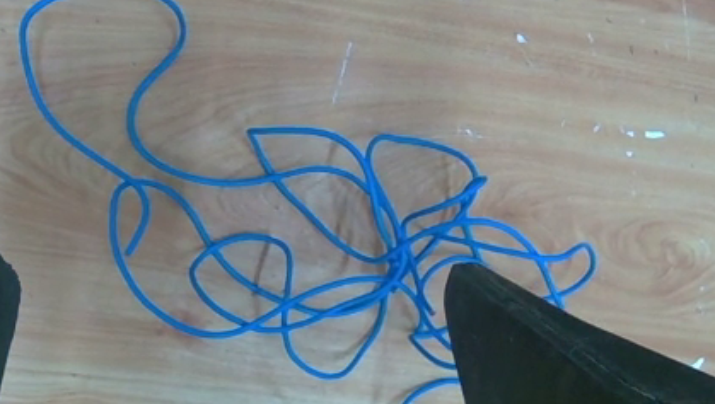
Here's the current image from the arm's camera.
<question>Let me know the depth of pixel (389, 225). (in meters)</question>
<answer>0.275</answer>
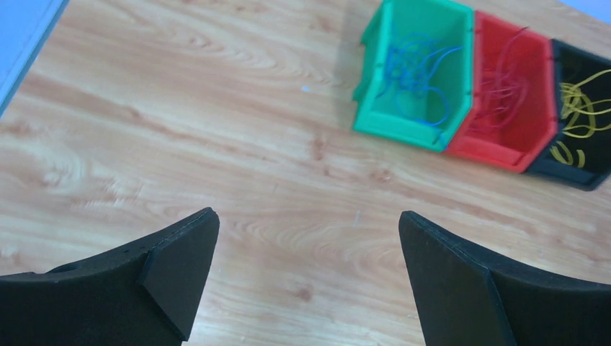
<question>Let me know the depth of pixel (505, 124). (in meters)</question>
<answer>0.440</answer>
